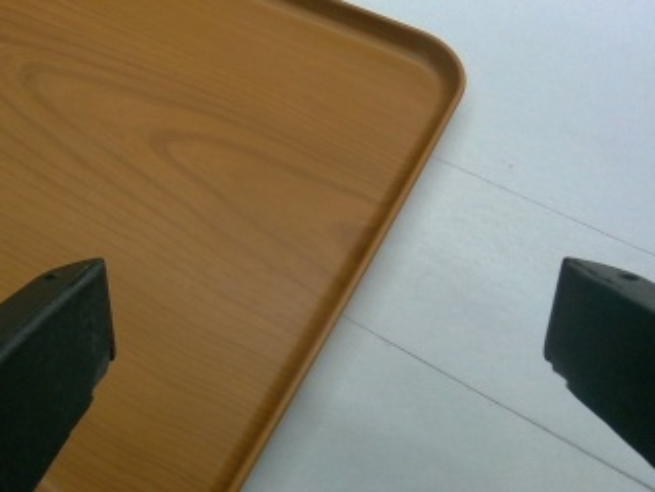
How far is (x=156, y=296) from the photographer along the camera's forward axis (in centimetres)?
16.9

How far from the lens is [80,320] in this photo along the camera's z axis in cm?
7.6

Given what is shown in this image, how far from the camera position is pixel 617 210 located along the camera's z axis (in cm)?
21.3

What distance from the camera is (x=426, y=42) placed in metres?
0.239

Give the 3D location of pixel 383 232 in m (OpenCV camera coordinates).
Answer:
(0.022, -0.005, 0.181)

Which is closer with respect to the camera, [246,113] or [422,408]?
[422,408]

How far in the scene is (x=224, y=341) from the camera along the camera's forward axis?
0.164 m

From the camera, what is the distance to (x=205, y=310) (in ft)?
0.553

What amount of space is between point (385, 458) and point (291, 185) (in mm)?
115

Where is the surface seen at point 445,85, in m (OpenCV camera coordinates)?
(0.059, -0.082, 0.233)

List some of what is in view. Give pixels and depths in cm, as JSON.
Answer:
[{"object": "empty wood-grain tray", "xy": [107, 154], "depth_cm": 19.6}, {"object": "white tabletop", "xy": [570, 154], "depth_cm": 22.5}]

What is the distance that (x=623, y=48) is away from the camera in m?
0.265

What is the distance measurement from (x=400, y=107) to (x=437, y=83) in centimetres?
2.7

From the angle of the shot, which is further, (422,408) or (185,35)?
(185,35)

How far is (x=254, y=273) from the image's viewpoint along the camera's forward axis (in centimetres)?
17.8

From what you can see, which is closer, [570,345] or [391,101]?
[570,345]

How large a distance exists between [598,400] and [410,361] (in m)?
0.086

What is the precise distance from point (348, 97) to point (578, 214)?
0.390 ft
